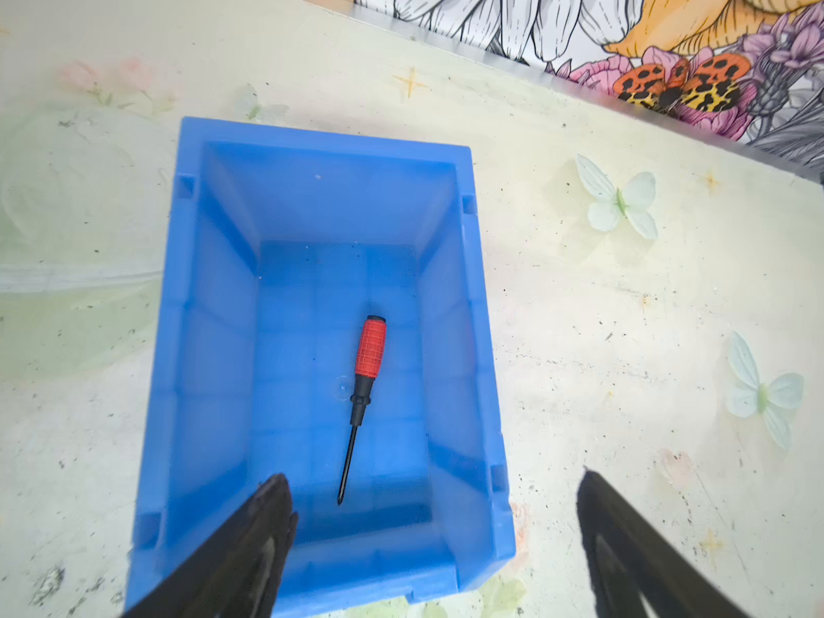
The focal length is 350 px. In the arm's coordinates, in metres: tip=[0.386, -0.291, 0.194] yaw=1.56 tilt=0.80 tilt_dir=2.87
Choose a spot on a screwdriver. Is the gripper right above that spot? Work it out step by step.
Screwdriver: pixel (374, 329)
Going straight down, the gripper lands at: (373, 444)
Gap right in the image: about -0.005 m
Gap up in the image: about 0.077 m
Image right, in the arm's axes = (cos(yaw), sin(yaw)) = (cos(1.56), sin(1.56)) = (0.011, 1.000)
Image up, in the arm's axes = (-sin(yaw), cos(yaw)) = (-1.000, 0.011)
Move = gap right * image right + gap up * image up = -0.005 * (0.011, 1.000) + 0.077 * (-1.000, 0.011) = (-0.077, -0.004) m
Target = tip + move = (0.386, -0.291) + (-0.077, -0.004) = (0.309, -0.295) m
Distance to move = sqrt((-0.077)^2 + (-0.004)^2) = 0.077 m
Lined up (within 0.02 m)? 0.077 >= 0.02, so no
